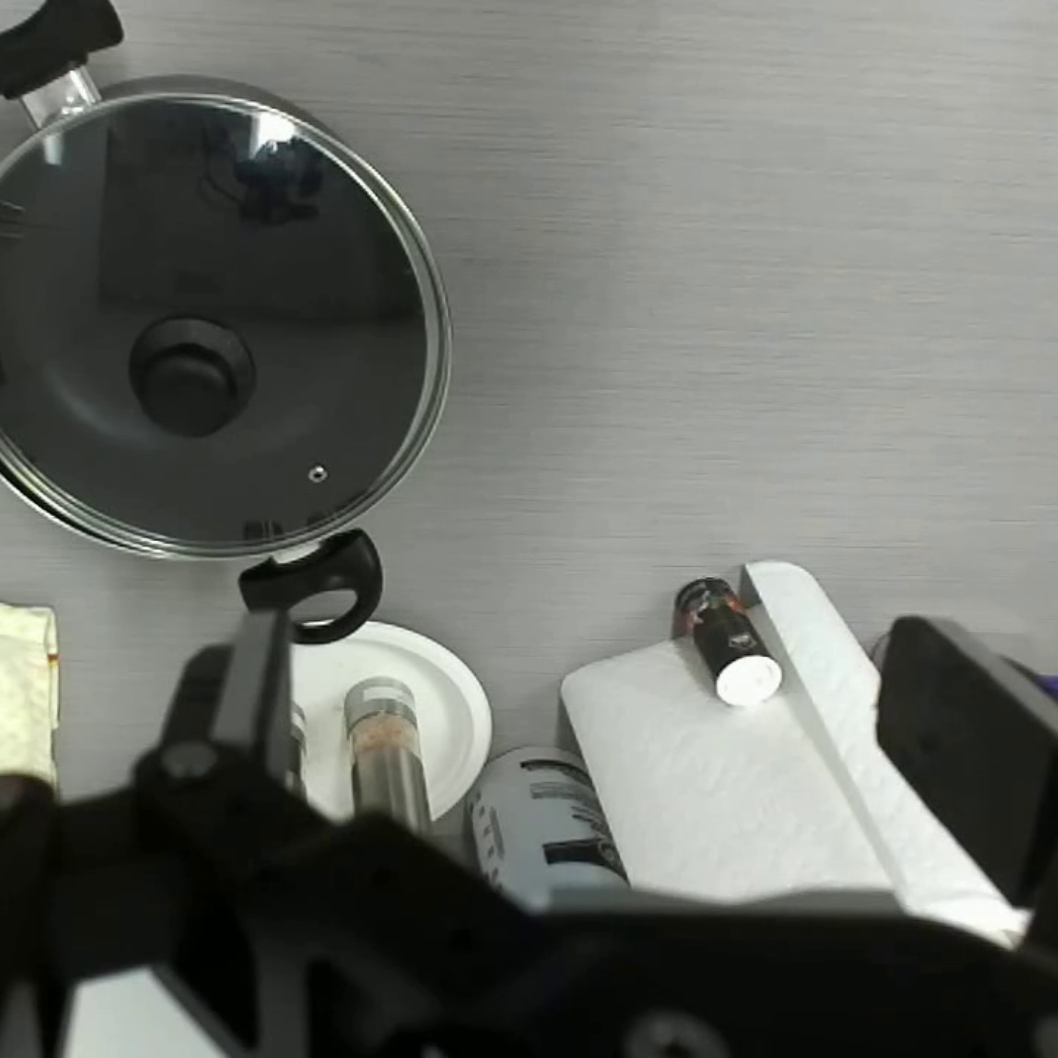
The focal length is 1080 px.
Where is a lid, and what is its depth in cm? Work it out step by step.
Pixel: (69, 426)
Endpoints: (17, 151), (369, 503)
Apparent size = sqrt((369 - 17)**2 + (503 - 151)**2) = 498 px
True size ~ 24.1 cm
Depth = focal length * true size / apparent size = 1080 * 24.1 / 498 = 52.3 cm
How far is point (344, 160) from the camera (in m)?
0.49
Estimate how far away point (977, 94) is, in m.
0.60
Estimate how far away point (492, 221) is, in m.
0.61
